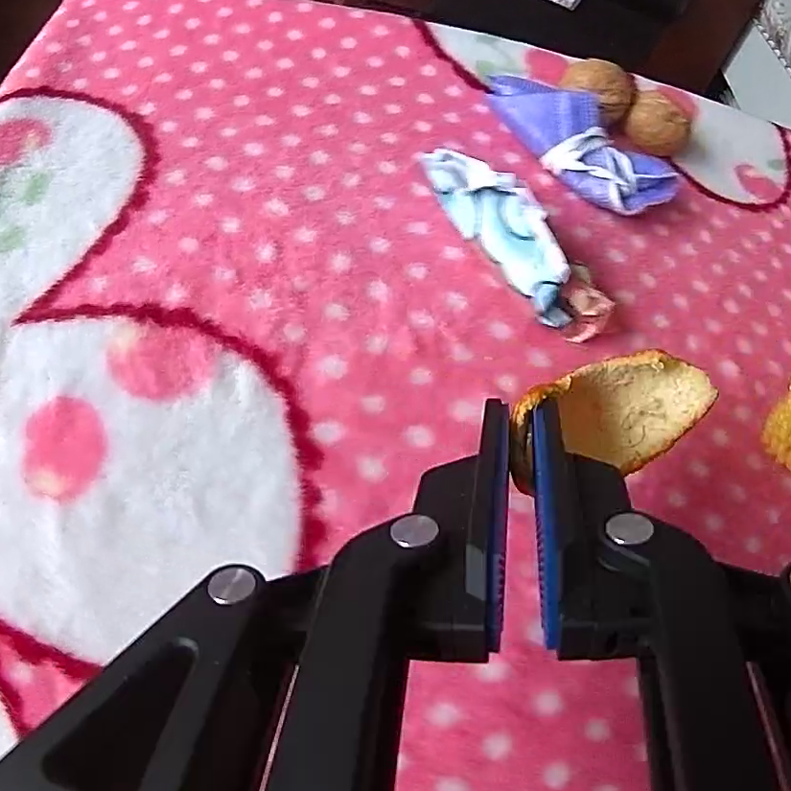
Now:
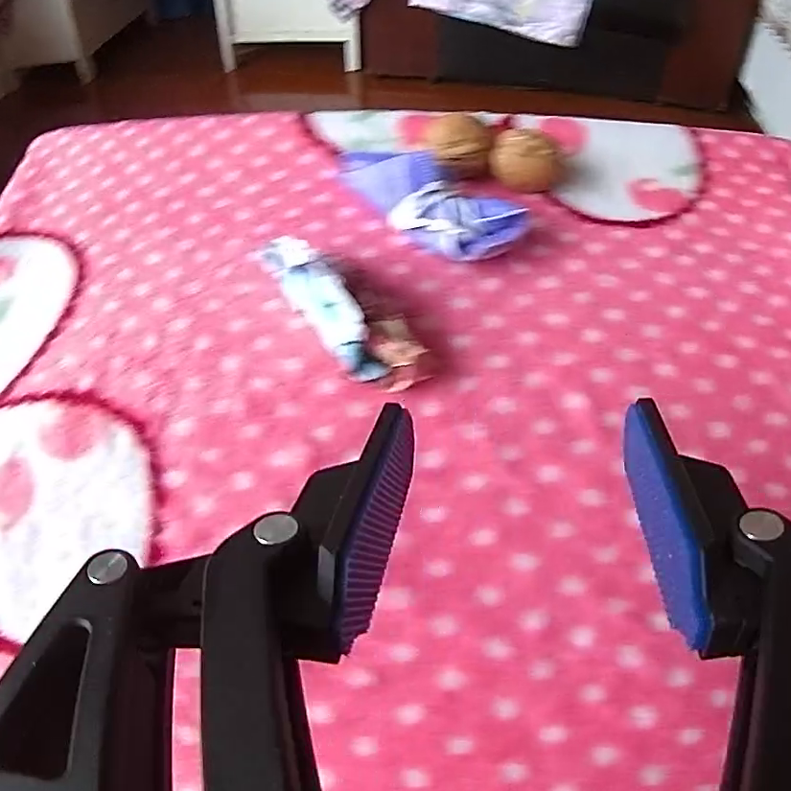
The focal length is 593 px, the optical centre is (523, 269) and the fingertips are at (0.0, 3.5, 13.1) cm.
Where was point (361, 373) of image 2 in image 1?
[547, 318]
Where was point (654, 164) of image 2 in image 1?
[753, 152]
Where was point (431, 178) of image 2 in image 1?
[593, 123]
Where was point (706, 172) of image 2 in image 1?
out of view
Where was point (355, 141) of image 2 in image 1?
[481, 63]
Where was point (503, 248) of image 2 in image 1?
[653, 208]
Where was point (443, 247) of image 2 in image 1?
[605, 196]
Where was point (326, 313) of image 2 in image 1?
[516, 247]
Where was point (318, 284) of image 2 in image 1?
[513, 212]
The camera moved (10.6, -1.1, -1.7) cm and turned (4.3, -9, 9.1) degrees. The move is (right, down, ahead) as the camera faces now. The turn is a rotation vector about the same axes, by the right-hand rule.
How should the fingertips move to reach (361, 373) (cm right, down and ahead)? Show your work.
Same point in image 1: (547, 318)
Lens distortion: small
Corrected for the turn = (547, 318) rotated by (-4.3, 9, -9.1) degrees = (653, 352)
Shift in x = 653 - 361 = 292 px
Pixels from centre = 653 - 523 = 130 px
Depth = (focal length * move right - pixels from centre * move ahead) / shift = (593 * 10.6 - 130 * (-1.7)) / 292 = (6285.8 - (-221)) / 292 = 6506.8 / 292 = 22.3 cm
Right of the camera: about -6.3 cm
Down from the camera: about 4.1 cm
From the fingertips = (right, down, depth) - fingertips = (-6.3, 4.1, 22.3) - (0.0, 3.5, 13.1) = (-6.3, 0.6, 9.2) cm
Between the fingers? no
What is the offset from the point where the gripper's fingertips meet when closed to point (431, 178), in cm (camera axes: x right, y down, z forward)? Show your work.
Same point in image 1: (593, 123)
Lens distortion: small
Corrected for the turn = (593, 123) rotated by (-4.3, 9, -9.1) degrees = (667, 149)
Shift in x = 667 - 431 = 236 px
Pixels from centre = 667 - 523 = 144 px
Depth = (focal length * move right - pixels from centre * move ahead) / shift = (593 * 10.6 - 144 * (-1.7)) / 236 = (6285.8 - (-244.8)) / 236 = 6530.6 / 236 = 27.7 cm
Right of the camera = (x - centre x) * depth / focal length = (431 - 523) * 27.7 / 593 = -4.3 cm
Down from the camera = (y - centre y) * depth / focal length = (178 - 269) * 27.7 / 593 = -4.3 cm
From the fingertips = (right, down, depth) - fingertips = (-4.3, -4.3, 27.7) - (0.0, 3.5, 13.1) = (-4.3, -7.8, 14.6) cm
Between the fingers? no
